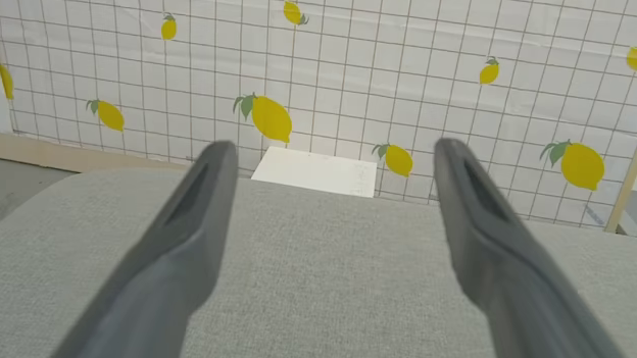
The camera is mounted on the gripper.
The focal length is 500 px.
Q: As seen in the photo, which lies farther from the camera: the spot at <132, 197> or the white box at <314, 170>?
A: The white box at <314, 170>
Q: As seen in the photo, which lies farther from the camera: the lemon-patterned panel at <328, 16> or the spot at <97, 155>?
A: The spot at <97, 155>
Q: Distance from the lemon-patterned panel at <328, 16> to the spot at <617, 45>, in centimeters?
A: 47.2 cm
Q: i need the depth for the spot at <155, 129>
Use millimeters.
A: 999 mm
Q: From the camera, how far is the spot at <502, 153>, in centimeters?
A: 91.8 cm
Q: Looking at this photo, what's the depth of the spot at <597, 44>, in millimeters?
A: 800 mm
